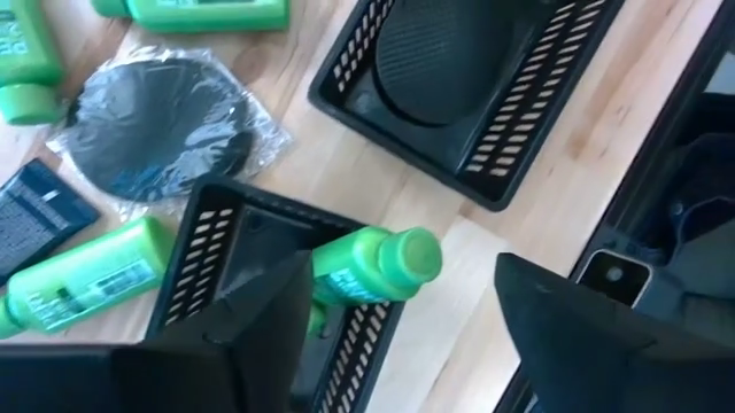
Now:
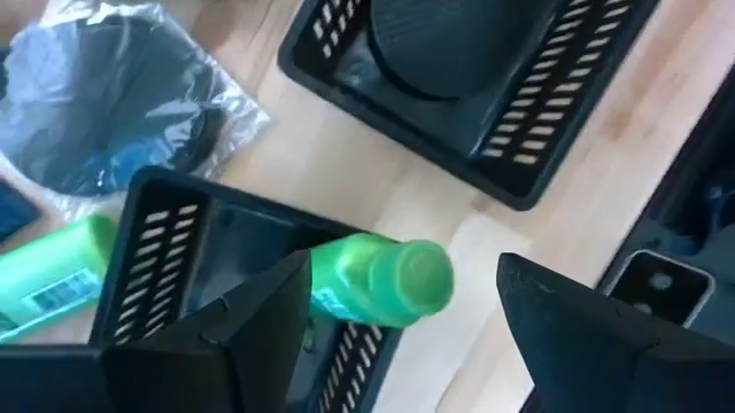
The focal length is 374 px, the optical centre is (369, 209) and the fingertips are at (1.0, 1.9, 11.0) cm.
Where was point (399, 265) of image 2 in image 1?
[402, 246]
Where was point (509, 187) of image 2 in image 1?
[486, 193]
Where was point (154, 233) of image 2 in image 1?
[203, 229]
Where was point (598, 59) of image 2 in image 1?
[552, 94]
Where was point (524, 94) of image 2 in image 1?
[498, 121]
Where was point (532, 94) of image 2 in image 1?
[504, 121]
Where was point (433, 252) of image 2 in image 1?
[427, 237]
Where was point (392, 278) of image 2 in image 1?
[397, 257]
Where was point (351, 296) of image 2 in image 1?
[365, 274]
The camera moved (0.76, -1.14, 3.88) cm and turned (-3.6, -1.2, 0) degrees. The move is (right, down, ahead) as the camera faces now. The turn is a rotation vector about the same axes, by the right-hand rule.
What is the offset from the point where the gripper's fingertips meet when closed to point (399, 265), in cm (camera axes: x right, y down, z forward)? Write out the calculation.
In image 1: (402, 246)
Lens distortion: small
Without the rotation = (402, 246) rotated by (3.6, 1.2, 0) degrees = (410, 222)
Parallax in y = 222 - 265 = -43 px
Pixels from centre = 222 - 209 = 13 px
Depth = (focal length × move down - pixels from centre × move ahead) / parallax = (374 × (-1.14) - 13 × 3.88) / (-43) = (-426.36 - 50.44) / (-43) = -476.8 / (-43) = 11.1 cm
Right of the camera = (x - centre x) × depth / focal length = (399 - 369) × 11.1 / 374 = 0.9 cm
Down from the camera = (y - centre y) × depth / focal length = (265 - 209) × 11.1 / 374 = 1.7 cm
Offset = (right, down, depth) - fingertips = (0.9, 1.7, 11.1) - (1.0, 1.9, 11.0) = (-0.1, -0.2, 0.1) cm
Between the fingers? yes
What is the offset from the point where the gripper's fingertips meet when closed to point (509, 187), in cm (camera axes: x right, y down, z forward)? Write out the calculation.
In image 1: (486, 193)
Lens distortion: small
Without the rotation = (486, 193) rotated by (3.6, 1.2, 0) degrees = (495, 169)
Parallax in y = 169 - 187 = -18 px
Pixels from centre = 169 - 209 = -40 px
Depth = (focal length × move down - pixels from centre × move ahead) / parallax = (374 × (-1.14) - (-40) × 3.88) / (-18) = (-426.36 - (-155.2)) / (-18) = -271.16 / (-18) = 15.1 cm
Right of the camera = (x - centre x) × depth / focal length = (509 - 369) × 15.1 / 374 = 5.7 cm
Down from the camera = (y - centre y) × depth / focal length = (187 - 209) × 15.1 / 374 = -0.9 cm
Offset = (right, down, depth) - fingertips = (5.7, -0.9, 15.1) - (1.0, 1.9, 11.0) = (4.7, -2.8, 4.1) cm
Between the fingers? no
